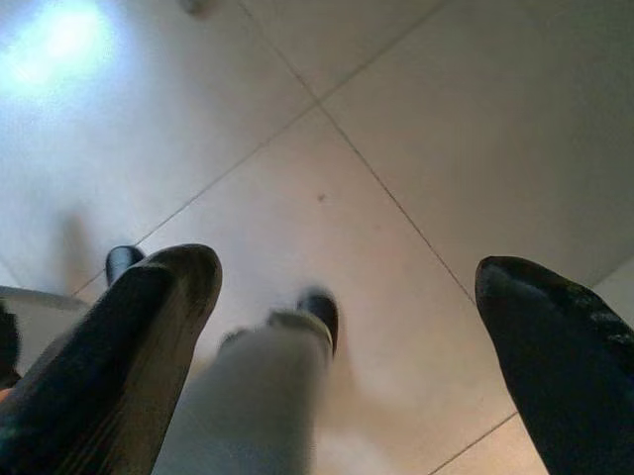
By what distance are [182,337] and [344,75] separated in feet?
1.992

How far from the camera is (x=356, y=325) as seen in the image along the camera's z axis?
0.626 metres

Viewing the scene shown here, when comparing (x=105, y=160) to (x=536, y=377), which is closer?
(x=536, y=377)

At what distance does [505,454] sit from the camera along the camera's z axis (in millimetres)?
625

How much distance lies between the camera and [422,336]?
0.628 meters

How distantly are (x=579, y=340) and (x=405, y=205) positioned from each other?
1.873 ft

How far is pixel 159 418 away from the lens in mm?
72

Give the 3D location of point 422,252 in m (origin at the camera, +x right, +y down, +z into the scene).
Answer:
(0.163, 0.031, 0.625)

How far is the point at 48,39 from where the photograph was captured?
642mm

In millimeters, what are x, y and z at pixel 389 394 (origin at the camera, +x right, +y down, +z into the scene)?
(113, 254, 628)

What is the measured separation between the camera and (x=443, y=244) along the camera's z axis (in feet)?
2.051

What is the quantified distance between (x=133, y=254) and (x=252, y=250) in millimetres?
185

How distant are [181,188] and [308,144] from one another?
0.694ft

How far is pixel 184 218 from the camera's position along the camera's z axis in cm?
63.1

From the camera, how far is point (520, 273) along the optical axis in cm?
8.2

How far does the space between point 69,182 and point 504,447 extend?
0.807m

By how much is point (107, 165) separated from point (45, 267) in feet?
0.633

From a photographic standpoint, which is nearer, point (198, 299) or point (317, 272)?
point (198, 299)

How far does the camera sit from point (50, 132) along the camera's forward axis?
64.4 cm

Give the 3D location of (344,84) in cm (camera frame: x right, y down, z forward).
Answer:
(4.1, -23.0, 62.2)

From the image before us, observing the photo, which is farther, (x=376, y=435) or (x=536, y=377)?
(x=376, y=435)
